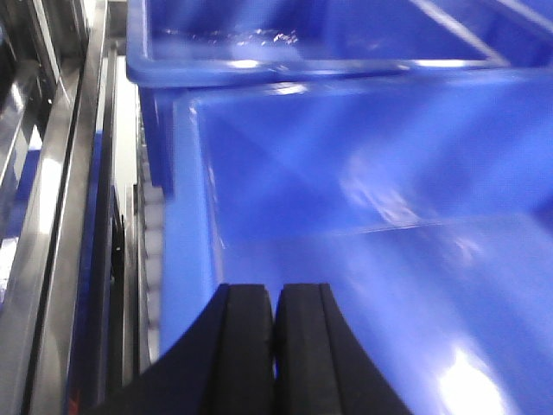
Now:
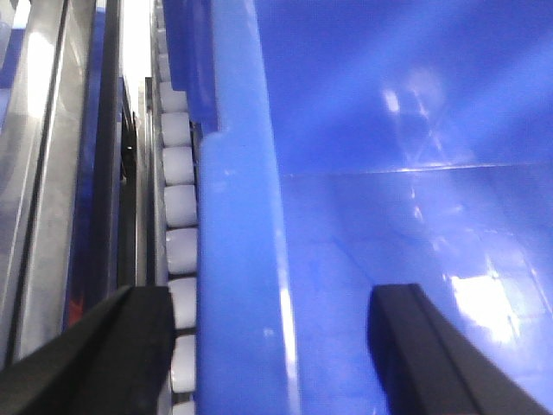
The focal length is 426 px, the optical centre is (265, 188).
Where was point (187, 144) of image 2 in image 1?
[161, 226]
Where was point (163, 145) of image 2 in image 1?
[145, 227]
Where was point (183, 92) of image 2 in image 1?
[160, 189]
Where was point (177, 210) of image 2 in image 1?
[156, 274]
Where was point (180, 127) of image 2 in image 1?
[159, 214]
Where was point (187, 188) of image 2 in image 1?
[164, 258]
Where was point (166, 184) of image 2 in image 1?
[148, 257]
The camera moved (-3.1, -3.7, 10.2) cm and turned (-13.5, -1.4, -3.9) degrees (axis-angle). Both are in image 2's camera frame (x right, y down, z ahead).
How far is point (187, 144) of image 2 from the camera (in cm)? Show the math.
Same point in image 1: (161, 226)
Lens distortion: small
Without the rotation = (161, 226) rotated by (13.5, 1.4, 3.9) degrees = (172, 118)
Parallax in y = 118 - 144 = -26 px
Pixels from centre = 118 - 188 = -70 px
Depth = (focal length · move down - pixels from centre · move ahead) / parallax = (426 · (-3.7) - (-70) · 10.2) / (-26) = (-1576.2 - (-714)) / (-26) = -862.2 / (-26) = 33.2 cm
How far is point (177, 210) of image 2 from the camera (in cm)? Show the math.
Same point in image 1: (156, 274)
Lens distortion: small
Without the rotation = (156, 274) rotated by (13.5, 1.4, 3.9) degrees = (167, 165)
Parallax in y = 165 - 210 = -45 px
Pixels from centre = 165 - 188 = -23 px
Depth = (focal length · move down - pixels from centre · move ahead) / parallax = (426 · (-3.7) - (-23) · 10.2) / (-45) = (-1576.2 - (-234.6)) / (-45) = -1341.6 / (-45) = 29.8 cm
